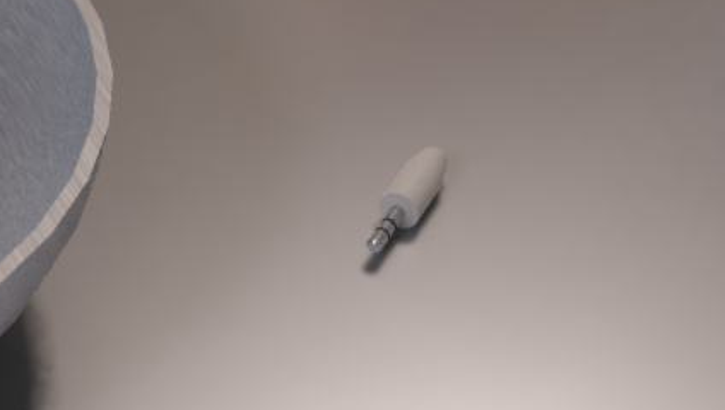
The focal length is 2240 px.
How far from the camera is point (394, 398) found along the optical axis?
1.464 ft

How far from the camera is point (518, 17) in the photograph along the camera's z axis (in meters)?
0.55

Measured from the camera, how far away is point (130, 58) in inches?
20.75

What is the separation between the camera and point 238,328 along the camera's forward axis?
0.46 metres

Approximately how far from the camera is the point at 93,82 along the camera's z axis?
1.409 ft

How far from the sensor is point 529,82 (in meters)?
0.53

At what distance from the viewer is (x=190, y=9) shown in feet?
1.79

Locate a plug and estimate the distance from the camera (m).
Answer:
(409, 195), 0.482 m

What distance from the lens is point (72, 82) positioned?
44.6 cm

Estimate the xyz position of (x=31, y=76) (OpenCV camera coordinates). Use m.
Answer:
(-0.068, -0.027, 0.461)
